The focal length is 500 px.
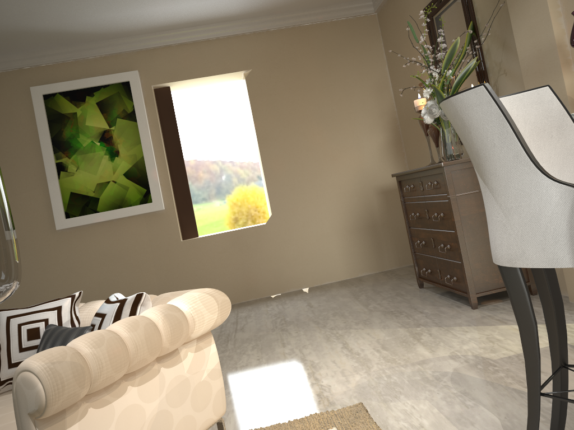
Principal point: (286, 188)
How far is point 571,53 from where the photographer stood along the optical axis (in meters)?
2.23

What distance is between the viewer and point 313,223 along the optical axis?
429 cm

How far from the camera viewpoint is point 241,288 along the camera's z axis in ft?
13.8

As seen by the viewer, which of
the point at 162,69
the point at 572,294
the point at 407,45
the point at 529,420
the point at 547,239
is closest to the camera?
the point at 547,239

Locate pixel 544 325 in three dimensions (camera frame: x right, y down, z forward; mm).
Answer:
(1151, 613, 2224)

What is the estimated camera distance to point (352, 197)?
4344 millimetres

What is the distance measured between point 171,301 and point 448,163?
1.78m

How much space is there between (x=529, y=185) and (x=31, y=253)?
397 cm

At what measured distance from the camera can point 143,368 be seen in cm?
128

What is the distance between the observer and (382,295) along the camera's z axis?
343 cm

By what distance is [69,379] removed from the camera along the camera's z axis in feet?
3.39

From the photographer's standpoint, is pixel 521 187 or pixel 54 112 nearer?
pixel 521 187

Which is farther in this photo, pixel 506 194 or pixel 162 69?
pixel 162 69

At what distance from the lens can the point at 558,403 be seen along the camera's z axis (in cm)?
129

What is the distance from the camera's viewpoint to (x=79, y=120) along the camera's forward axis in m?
4.06

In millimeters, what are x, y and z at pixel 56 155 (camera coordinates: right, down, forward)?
(-1872, -264, 4028)

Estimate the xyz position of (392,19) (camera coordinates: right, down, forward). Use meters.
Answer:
(0.88, -1.40, 4.13)

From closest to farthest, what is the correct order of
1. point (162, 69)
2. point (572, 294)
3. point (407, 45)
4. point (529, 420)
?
point (529, 420) < point (572, 294) < point (407, 45) < point (162, 69)

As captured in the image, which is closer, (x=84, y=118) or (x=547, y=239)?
(x=547, y=239)

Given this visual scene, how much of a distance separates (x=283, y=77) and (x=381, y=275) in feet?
6.22

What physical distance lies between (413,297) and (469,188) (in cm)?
88

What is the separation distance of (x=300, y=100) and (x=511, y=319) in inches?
102

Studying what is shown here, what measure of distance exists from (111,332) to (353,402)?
3.30 ft
